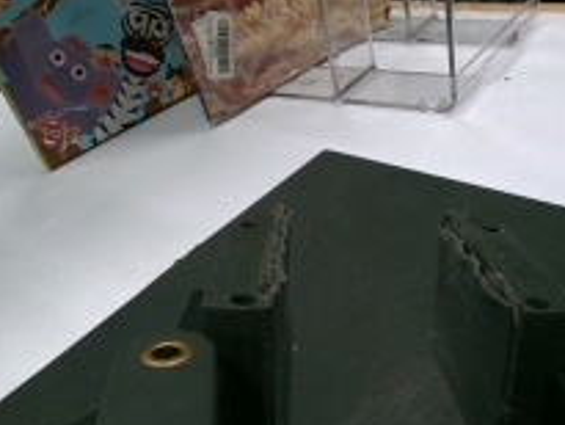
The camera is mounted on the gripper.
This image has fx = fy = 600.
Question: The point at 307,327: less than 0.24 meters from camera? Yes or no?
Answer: Yes

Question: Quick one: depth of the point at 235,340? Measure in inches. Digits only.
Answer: 3.0

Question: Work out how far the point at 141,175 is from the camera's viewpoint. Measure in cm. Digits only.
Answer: 36.4

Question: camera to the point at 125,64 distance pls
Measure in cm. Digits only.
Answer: 41.7

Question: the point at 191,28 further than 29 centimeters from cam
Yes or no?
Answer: Yes

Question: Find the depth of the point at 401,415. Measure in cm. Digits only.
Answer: 14.2

